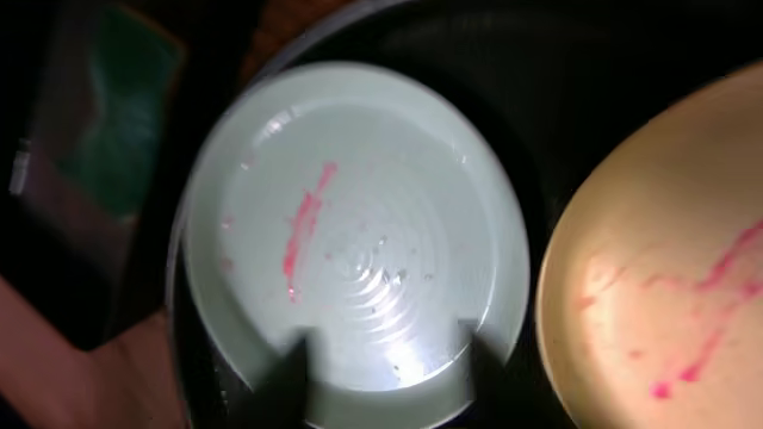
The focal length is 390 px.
Find: distance between gripper tips and the yellow plate @ (668, 262). Give it in cm.
Answer:
11.9
